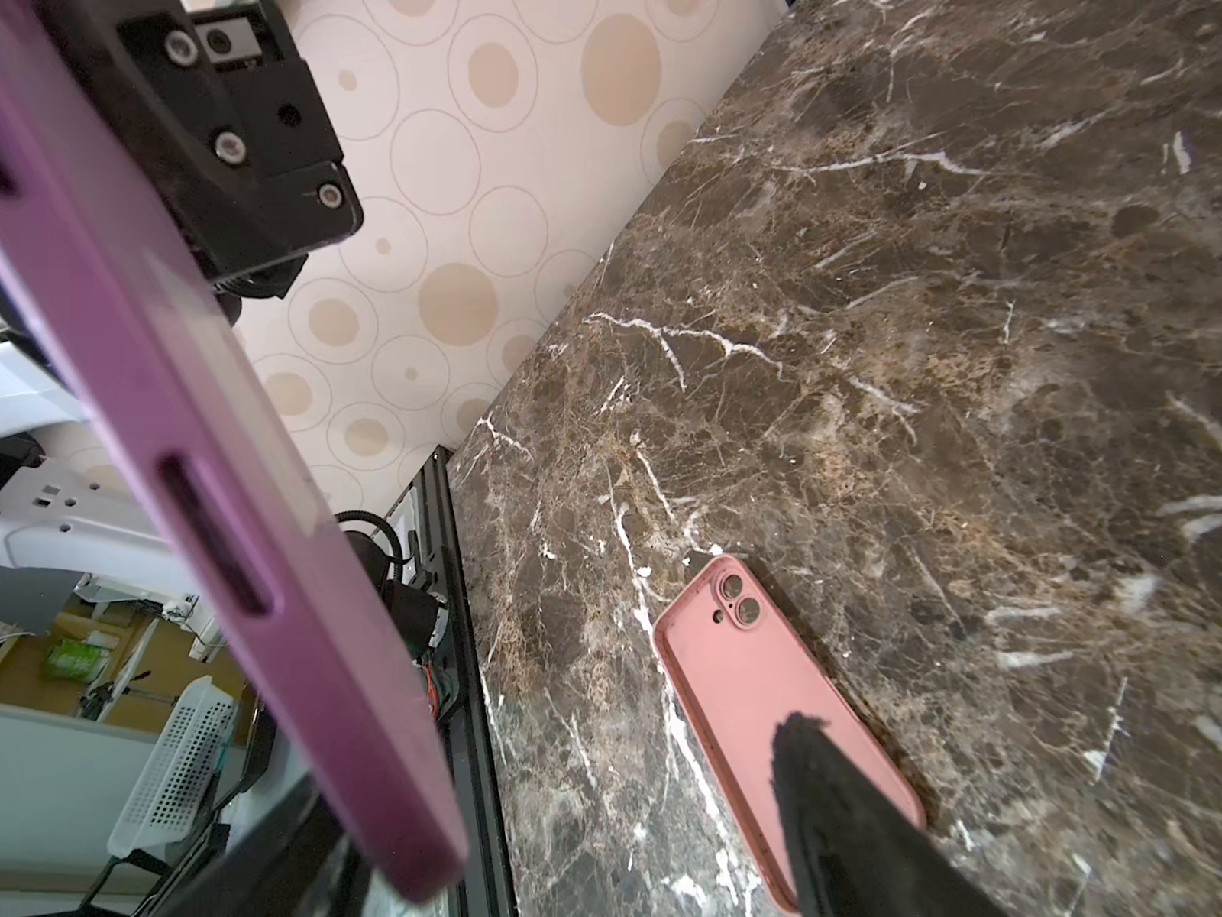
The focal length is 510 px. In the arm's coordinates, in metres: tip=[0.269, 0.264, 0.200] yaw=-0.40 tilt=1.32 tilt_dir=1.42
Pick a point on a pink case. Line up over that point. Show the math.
Pink case: at (55, 202)
Spot straight below the gripper: (577, 747)
Error right in the image ≈ 0.022 m (measured parallel to the ground, though from here the point appears left of the landing spot)
Error up in the image ≈ 0.021 m
Image right, in the arm's axes = (cos(yaw), sin(yaw)) = (cos(-0.40), sin(-0.40)) = (0.921, -0.389)
Image up, in the arm's axes = (-sin(yaw), cos(yaw)) = (0.389, 0.921)
Move = error right * image right + error up * image up = 0.022 * (0.921, -0.389) + 0.021 * (0.389, 0.921) = (0.028, 0.011) m
New position = tip + move = (0.269, 0.264) + (0.028, 0.011) = (0.297, 0.275) m
Distance to move = sqrt(0.028^2 + 0.011^2) = 0.030 m
Lined up before moving (within 0.02 m)? 0.030 >= 0.02, so no
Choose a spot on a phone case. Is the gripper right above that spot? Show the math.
Phone case: at (747, 676)
Spot straight below the gripper: (577, 747)
Error right in the image ≈ -0.053 m (measured parallel to the ground, though from here the point appears right of the landing spot)
Error up in the image ≈ 0.076 m
Image right, in the arm's axes = (cos(yaw), sin(yaw)) = (cos(-0.40), sin(-0.40)) = (0.921, -0.389)
Image up, in the arm's axes = (-sin(yaw), cos(yaw)) = (0.389, 0.921)
Move = error right * image right + error up * image up = -0.053 * (0.921, -0.389) + 0.076 * (0.389, 0.921) = (-0.019, 0.091) m
New position = tip + move = (0.269, 0.264) + (-0.019, 0.091) = (0.250, 0.355) m
Distance to move = sqrt((-0.019)^2 + 0.091^2) = 0.093 m
Lined up (within 0.02 m)? 0.093 >= 0.02, so no
